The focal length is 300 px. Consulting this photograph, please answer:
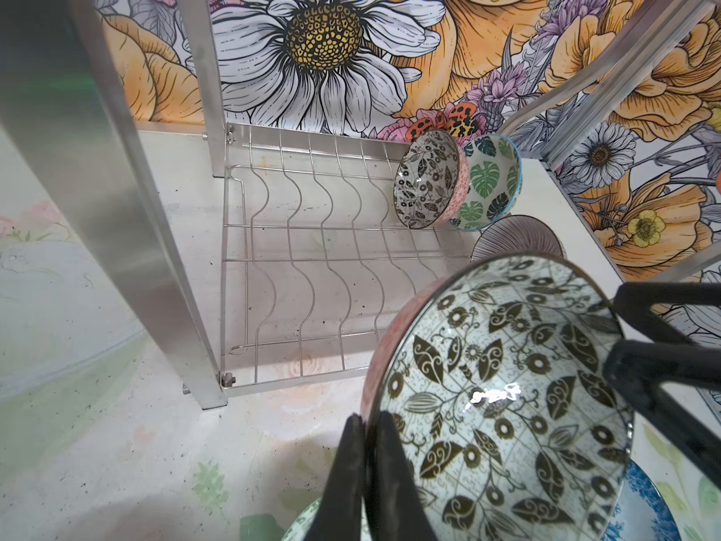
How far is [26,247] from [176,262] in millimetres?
322

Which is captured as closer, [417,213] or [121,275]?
[121,275]

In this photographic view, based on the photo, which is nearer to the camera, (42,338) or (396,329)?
(396,329)

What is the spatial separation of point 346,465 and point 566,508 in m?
0.123

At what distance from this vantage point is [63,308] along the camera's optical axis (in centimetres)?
28.6

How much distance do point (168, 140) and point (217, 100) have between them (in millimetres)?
144

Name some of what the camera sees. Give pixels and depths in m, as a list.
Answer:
- bowl (501,398): 0.153 m

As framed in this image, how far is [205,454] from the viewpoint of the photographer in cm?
26.2

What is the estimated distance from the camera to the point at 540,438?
145 mm

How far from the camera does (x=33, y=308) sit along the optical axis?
0.280 meters

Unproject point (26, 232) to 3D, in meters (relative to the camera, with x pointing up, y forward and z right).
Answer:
(0.036, 0.309, -0.329)

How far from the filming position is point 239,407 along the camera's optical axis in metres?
0.284

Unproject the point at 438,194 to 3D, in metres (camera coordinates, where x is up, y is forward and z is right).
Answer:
(0.100, 0.417, 0.109)

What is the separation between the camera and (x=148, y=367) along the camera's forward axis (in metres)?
0.281

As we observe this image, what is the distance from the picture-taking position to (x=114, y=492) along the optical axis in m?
0.238

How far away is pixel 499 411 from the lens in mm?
152

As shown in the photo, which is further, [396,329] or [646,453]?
[646,453]

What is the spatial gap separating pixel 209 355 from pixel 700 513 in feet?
1.837
